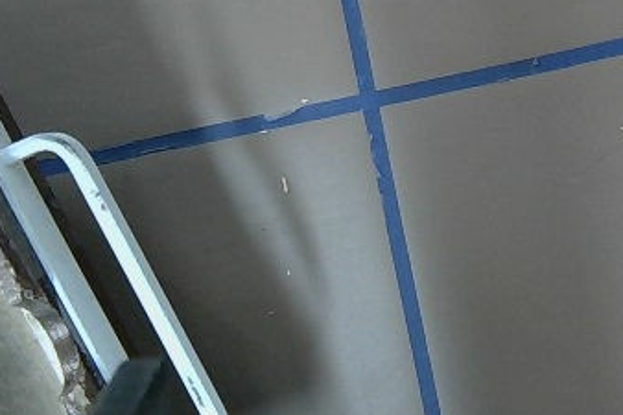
1. depth of the long white bar handle
The camera is separated from the long white bar handle by 14.3 inches.
2. how far to strafe and how far to raise or lower to aim at the long white bar handle
The alignment correction needed for the long white bar handle in the gripper's frame is 6.6 inches left and 0.1 inches up.
